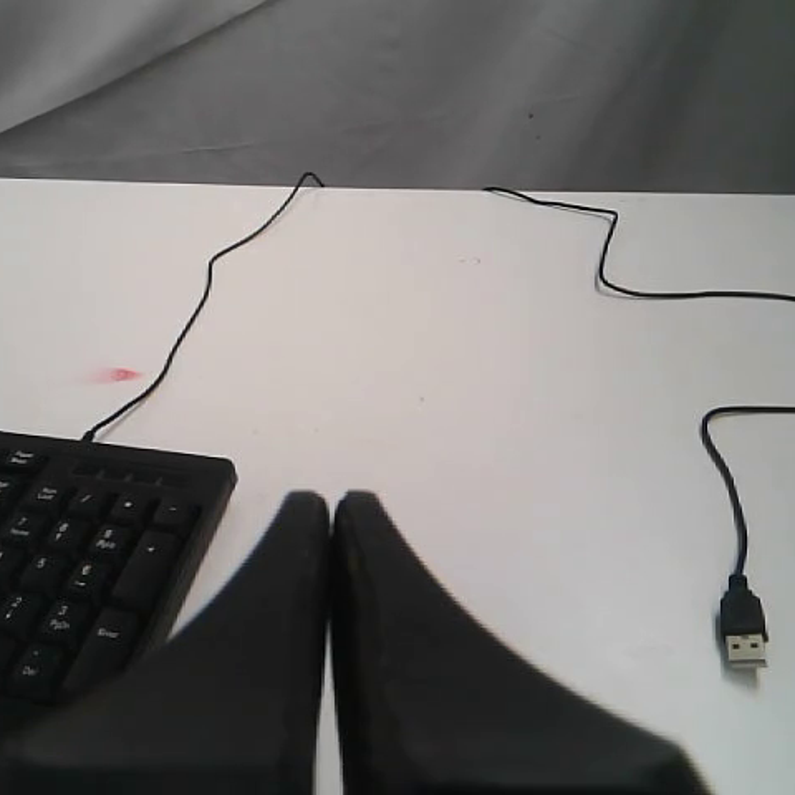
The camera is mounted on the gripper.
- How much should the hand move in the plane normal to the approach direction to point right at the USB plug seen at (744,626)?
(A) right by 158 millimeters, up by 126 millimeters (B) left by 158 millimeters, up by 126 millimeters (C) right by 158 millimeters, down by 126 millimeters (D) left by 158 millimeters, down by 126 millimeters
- C
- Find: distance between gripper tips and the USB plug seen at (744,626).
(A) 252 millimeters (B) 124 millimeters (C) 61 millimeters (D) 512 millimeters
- A
